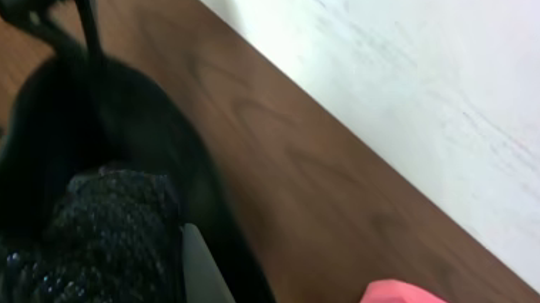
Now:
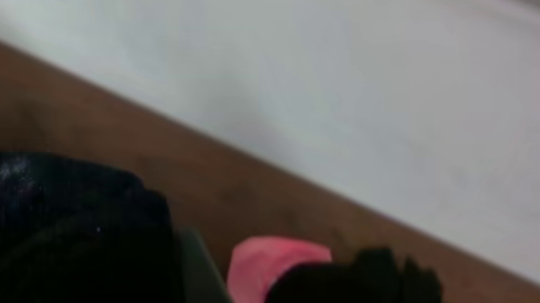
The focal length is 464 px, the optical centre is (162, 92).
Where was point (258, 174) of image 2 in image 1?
[417, 210]
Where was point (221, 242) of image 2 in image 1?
[357, 269]
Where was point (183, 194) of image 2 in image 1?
[329, 203]
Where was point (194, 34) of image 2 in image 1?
[405, 39]
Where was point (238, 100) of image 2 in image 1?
[427, 125]
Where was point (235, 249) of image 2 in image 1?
[372, 283]
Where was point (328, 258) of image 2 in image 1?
out of view
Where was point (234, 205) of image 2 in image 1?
[381, 235]
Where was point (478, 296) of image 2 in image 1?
out of view
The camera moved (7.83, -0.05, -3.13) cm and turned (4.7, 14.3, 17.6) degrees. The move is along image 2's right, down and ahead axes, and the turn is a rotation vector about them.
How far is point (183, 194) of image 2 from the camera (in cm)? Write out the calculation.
In image 1: (329, 203)
Lens distortion: small
With the camera's turn undone = (329, 203) rotated by (-4.7, -14.3, -17.6) degrees = (240, 199)
Shift in x = 240 − 183 = 57 px
Pixels from centre = 240 − 162 = 78 px
Depth = (focal length × move right − pixels from centre × move ahead) ÷ shift = (464 × 7.83 − 78 × (-3.13)) ÷ 57 = (3633.12 − (-244.14)) ÷ 57 = 3877.26 ÷ 57 = 68.0 cm
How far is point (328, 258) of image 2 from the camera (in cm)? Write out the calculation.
In image 1: out of view, so can't triangulate
Depth ≈ 63.1 cm
